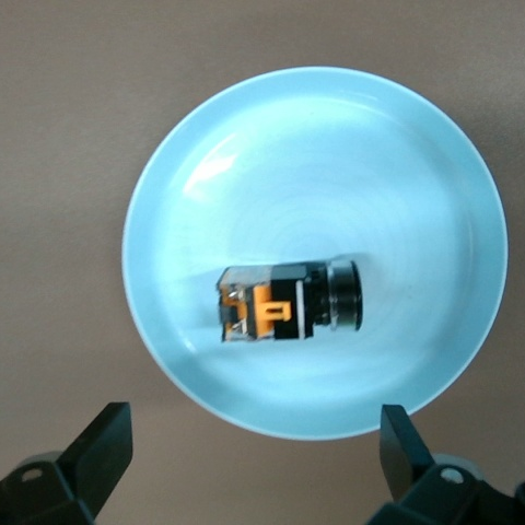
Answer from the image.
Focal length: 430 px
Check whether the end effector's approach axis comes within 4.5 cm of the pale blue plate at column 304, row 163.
nope

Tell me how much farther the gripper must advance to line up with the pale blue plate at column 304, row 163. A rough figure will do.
2 in

